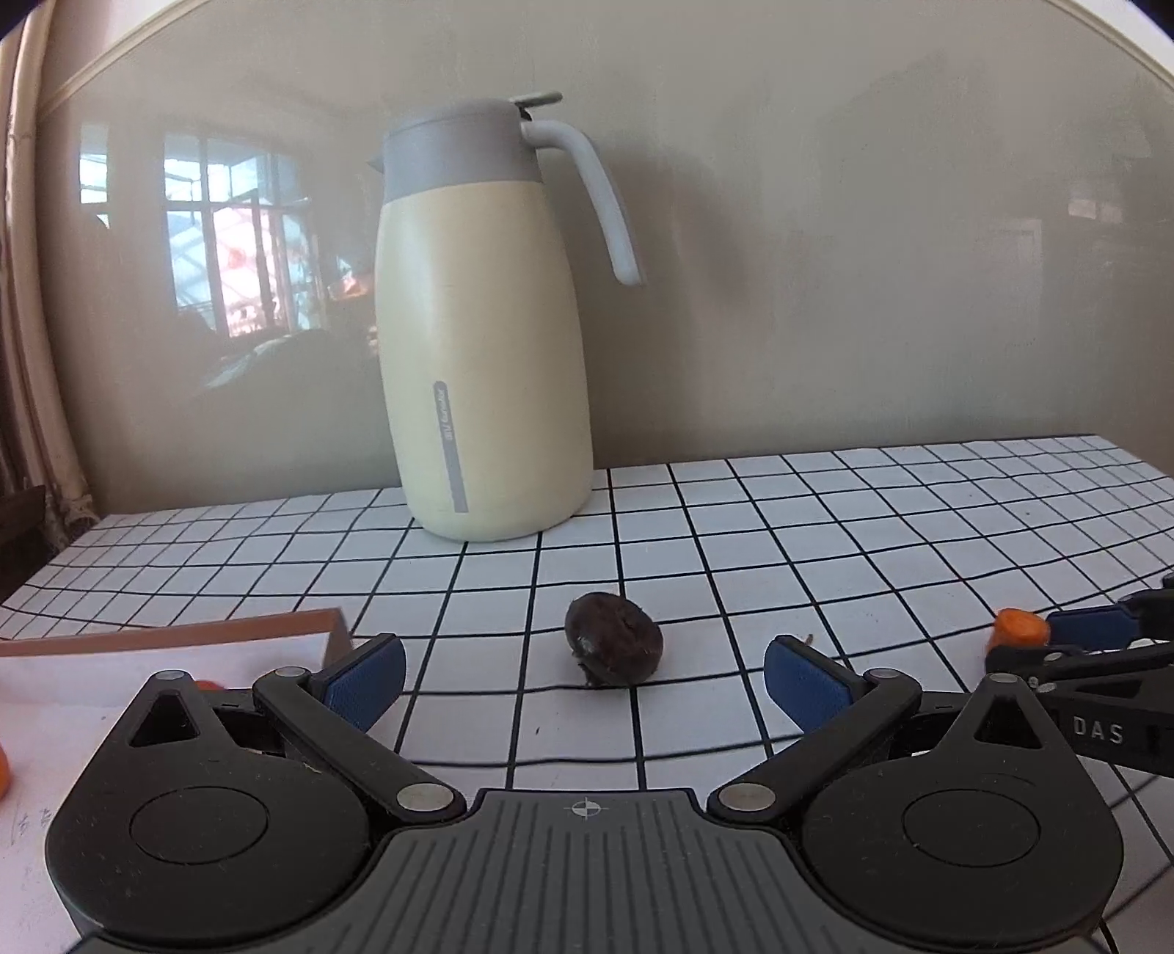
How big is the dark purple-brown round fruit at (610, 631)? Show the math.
Physical size ≈ 4.1 cm
Endpoints: (591, 593), (637, 684)
Size in pixels = √((637 - 591)² + (684 - 593)²) = 102 px
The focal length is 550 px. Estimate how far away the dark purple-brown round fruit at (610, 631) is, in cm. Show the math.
Depth = focal length · physical size / size in pixels = 550 · 4.1 / 102 = 22.1 cm
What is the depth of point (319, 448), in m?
0.467
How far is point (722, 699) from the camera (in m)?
0.208
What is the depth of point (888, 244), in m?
0.389
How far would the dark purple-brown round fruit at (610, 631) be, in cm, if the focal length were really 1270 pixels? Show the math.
Depth = focal length · physical size / size in pixels = 1270 · 4.1 / 102 = 51.0 cm
